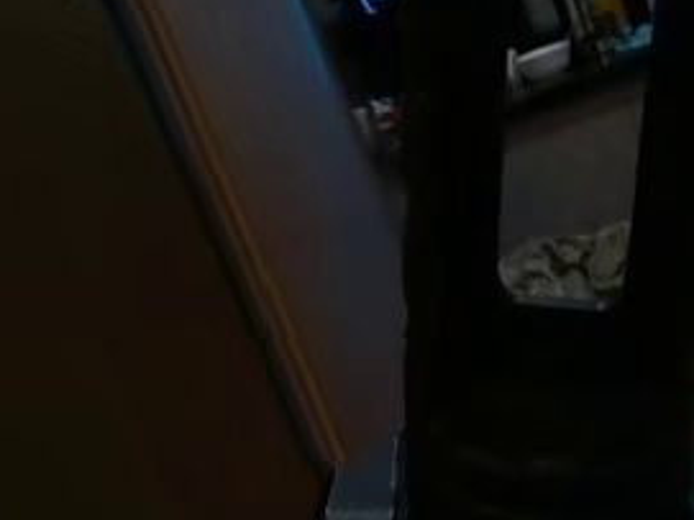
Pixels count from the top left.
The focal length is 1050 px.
The point at (603,454) appears at a camera distance of 2.7 inches.
Looking through the camera, the point at (352,490) is about 3.3 inches away.
The camera's distance to the point at (462,449) comes out to 2.8 inches.
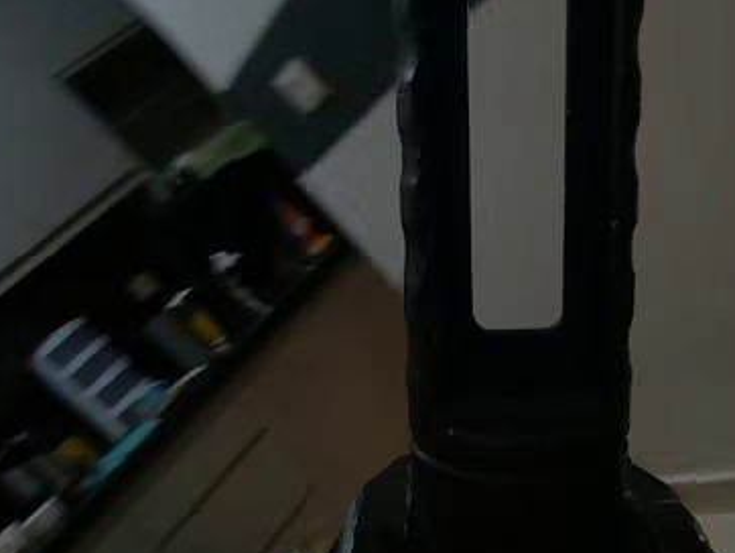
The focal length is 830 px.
The point at (478,403) appears at a camera distance of 2.8 inches.
Looking through the camera, the point at (673,549) is about 2.8 inches away.
The camera's distance to the point at (423,495) comes out to 2.8 inches.
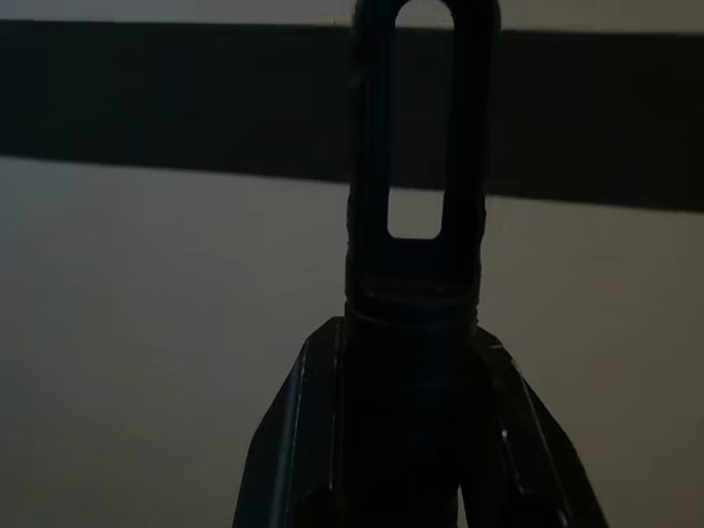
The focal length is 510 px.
The point at (340,430) appears at a camera distance of 2.8 inches.
Looking through the camera, the point at (308,462) is about 2.6 inches away.
The camera's distance to the point at (320,369) comes out to 3.2 inches.
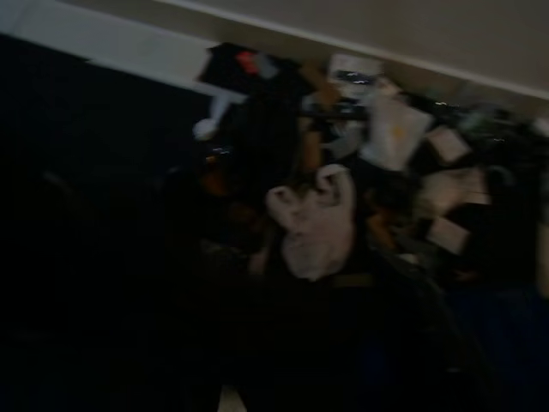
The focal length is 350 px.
The point at (475,145) appears at a camera distance of 27.3 inches.
Looking through the camera, the point at (413,21) is about 23.8 inches away.
The camera's distance to the point at (201,167) comes out to 22.9 inches.
